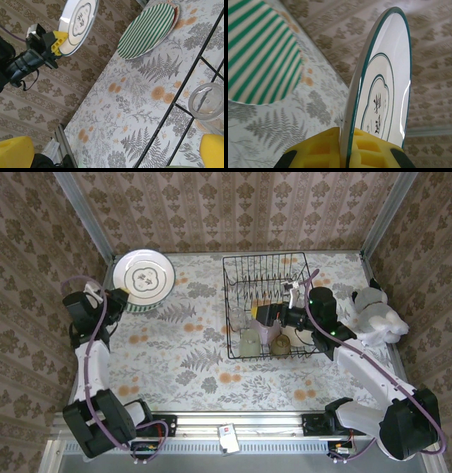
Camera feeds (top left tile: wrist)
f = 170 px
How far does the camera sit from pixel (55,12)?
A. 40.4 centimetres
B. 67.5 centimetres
B
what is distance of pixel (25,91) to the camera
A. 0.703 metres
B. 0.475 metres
A
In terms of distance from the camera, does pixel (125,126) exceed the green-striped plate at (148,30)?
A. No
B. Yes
A
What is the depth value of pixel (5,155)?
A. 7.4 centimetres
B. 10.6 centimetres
A
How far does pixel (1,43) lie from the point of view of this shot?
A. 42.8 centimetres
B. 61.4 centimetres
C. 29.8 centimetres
A
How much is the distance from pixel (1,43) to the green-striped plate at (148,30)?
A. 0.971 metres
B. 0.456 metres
B
